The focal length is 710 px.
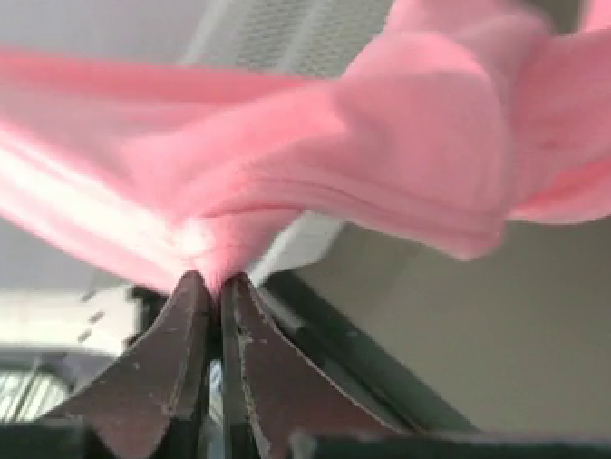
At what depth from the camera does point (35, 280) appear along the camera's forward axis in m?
0.945

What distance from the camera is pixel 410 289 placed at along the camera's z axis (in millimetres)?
636

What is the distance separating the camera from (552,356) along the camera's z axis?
0.545 m

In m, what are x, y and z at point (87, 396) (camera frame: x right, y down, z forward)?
(-0.025, 0.019, 0.081)

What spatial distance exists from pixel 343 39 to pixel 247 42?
0.110 m

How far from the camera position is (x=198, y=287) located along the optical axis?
12.5cm

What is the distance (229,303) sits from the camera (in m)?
0.119

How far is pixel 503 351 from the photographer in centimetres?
57.1

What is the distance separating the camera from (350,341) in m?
0.671

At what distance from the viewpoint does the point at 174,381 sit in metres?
0.086

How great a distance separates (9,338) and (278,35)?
0.429 metres

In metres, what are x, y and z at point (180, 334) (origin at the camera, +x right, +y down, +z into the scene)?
(-0.018, 0.015, 0.102)

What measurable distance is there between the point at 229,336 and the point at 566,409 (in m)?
0.482

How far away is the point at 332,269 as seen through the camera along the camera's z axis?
0.699m

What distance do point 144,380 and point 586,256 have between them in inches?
19.92

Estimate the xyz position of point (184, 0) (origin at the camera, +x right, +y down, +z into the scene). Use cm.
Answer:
(-15.5, -29.2, 88.0)
